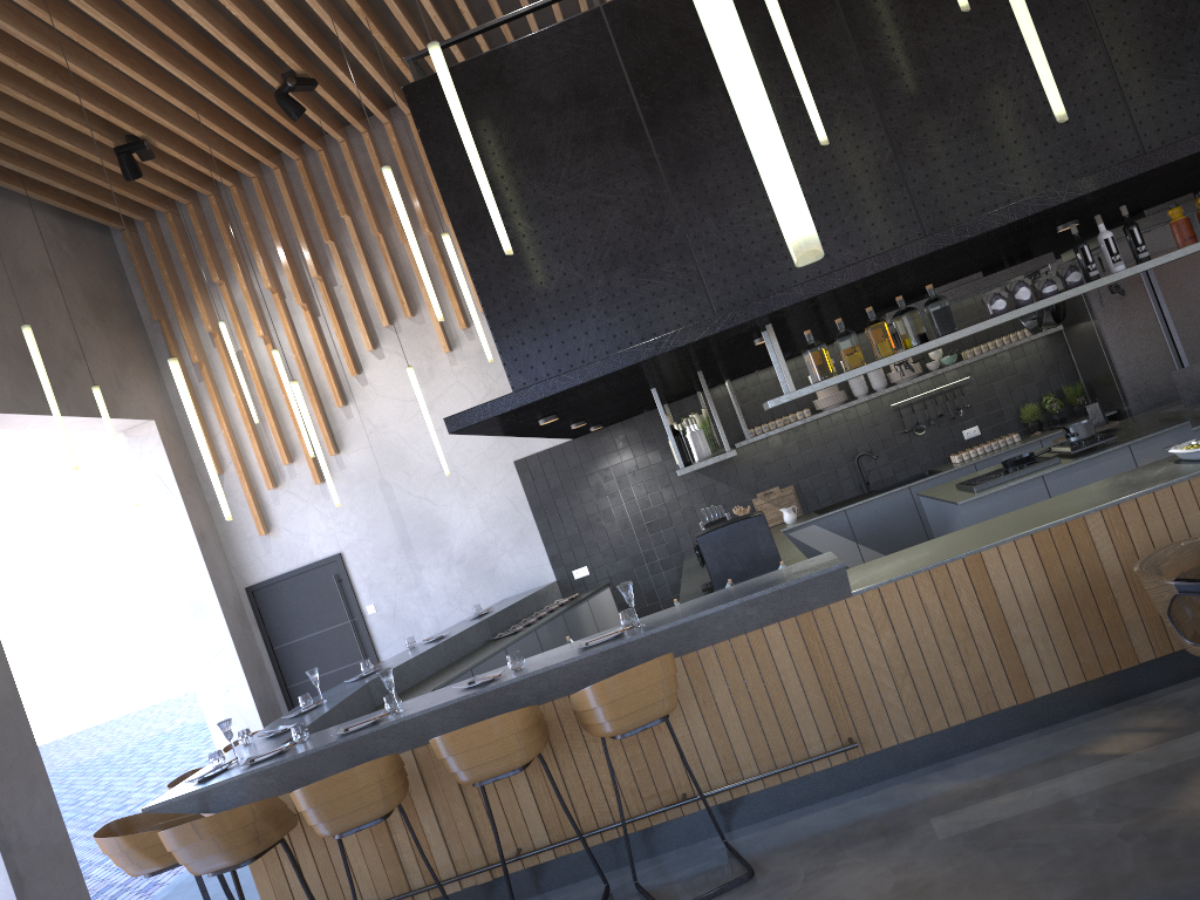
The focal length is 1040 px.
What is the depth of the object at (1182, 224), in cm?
536.6
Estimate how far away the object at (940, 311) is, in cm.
532.7
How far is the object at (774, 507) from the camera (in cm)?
960.5
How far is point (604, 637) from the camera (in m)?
5.14
